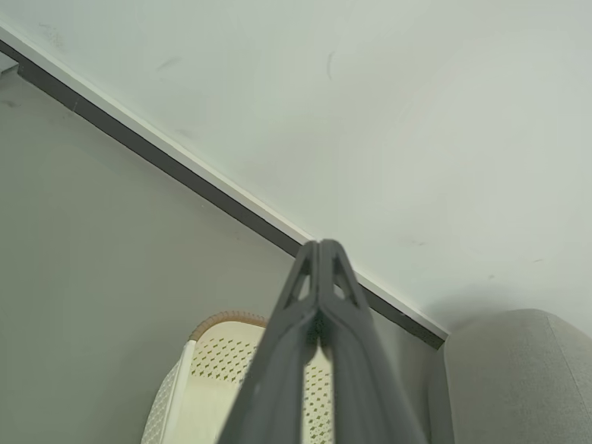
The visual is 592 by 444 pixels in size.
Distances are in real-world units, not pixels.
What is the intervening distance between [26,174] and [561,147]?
33.05 inches

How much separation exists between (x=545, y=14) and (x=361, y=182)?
0.366m

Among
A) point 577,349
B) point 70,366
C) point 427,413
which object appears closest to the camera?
point 70,366

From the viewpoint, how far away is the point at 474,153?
0.615 meters

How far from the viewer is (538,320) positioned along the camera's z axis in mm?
658

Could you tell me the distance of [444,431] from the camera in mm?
654

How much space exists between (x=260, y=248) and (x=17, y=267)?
0.413 m

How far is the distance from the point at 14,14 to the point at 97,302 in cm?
46.8

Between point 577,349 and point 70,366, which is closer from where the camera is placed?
point 70,366

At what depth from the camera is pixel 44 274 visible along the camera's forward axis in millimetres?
503

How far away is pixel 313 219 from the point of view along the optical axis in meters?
0.766

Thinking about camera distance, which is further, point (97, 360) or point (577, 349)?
point (577, 349)

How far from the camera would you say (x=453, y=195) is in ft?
2.214

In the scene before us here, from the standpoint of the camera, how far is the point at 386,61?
21.39 inches

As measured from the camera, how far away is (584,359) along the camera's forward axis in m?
0.595

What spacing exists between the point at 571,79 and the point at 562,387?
469 millimetres

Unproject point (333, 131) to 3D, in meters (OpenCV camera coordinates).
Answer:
(0.064, -0.154, 0.628)

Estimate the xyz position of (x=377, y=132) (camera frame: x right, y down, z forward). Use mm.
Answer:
(135, -150, 618)

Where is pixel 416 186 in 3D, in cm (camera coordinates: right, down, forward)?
(22.0, -6.5, 67.4)

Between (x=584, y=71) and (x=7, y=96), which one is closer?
(x=584, y=71)

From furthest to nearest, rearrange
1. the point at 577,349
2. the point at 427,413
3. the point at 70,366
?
the point at 427,413, the point at 577,349, the point at 70,366

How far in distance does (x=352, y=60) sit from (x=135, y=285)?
0.469m

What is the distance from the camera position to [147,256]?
0.615m
